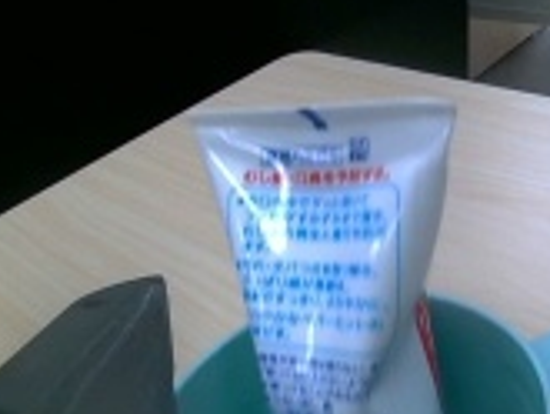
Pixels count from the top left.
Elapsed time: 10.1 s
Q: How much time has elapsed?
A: 10.1 seconds have elapsed.
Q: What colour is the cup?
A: Teal green
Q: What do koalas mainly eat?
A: Eucalyptus leaves
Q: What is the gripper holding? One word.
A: Nothing
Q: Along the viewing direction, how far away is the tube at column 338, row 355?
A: Maybe 138 mm.
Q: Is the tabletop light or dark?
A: The tabletop is light.
